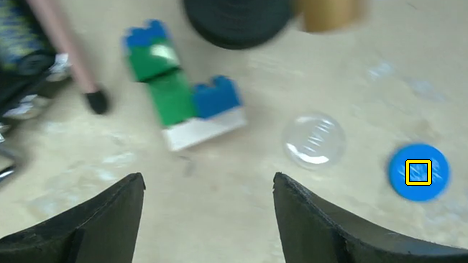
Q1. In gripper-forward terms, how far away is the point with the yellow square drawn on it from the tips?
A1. ~8.1 cm

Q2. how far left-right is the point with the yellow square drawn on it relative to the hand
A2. right by 18.2 cm

